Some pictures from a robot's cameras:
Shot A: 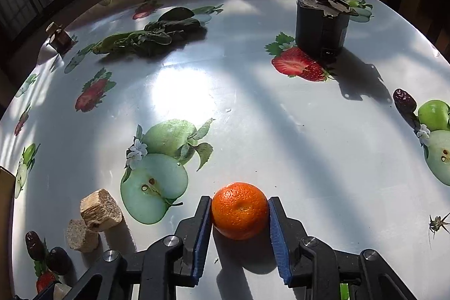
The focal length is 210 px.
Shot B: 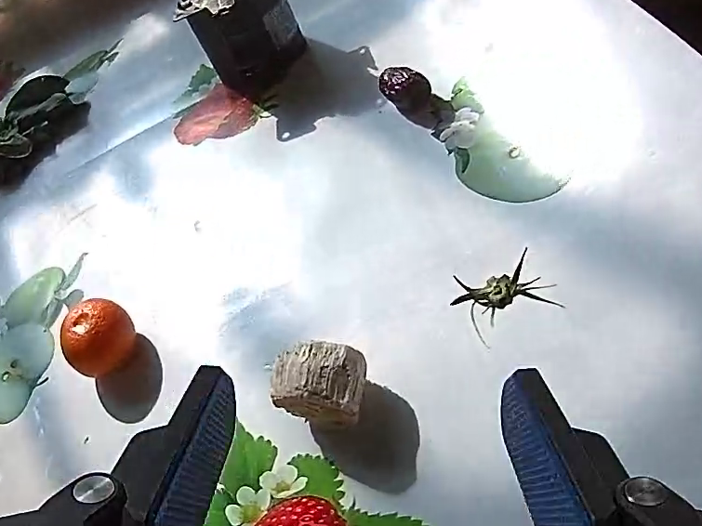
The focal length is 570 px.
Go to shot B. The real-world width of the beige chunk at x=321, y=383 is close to 2.9 centimetres.
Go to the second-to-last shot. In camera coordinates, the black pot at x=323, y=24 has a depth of 16.1 centimetres.
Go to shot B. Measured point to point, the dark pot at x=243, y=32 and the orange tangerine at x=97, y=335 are 17.9 centimetres apart.
